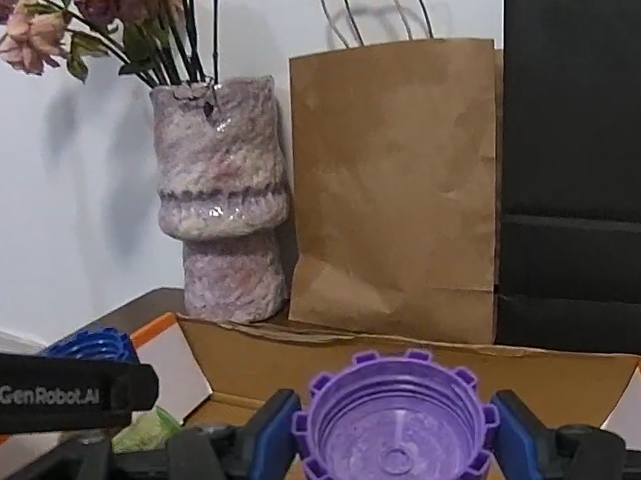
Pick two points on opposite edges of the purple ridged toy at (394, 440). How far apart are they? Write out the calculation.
Actual size ≈ 4.5 cm
Edge pixels: (297, 444), (493, 437)
Size in the image = sqrt((493 - 297)^2 + (444 - 437)^2) = 196 px
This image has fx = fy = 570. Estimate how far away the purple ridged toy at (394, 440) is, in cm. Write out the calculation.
Distance from the camera = focal length * actual size / size in the image = 570 * 4.5 / 196 = 13.1 cm
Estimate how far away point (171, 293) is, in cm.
64.8
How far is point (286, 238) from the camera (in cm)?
59.3
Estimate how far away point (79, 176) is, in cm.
70.9
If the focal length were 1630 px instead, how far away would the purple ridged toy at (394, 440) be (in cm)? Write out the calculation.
Distance from the camera = focal length * actual size / size in the image = 1630 * 4.5 / 196 = 37.4 cm
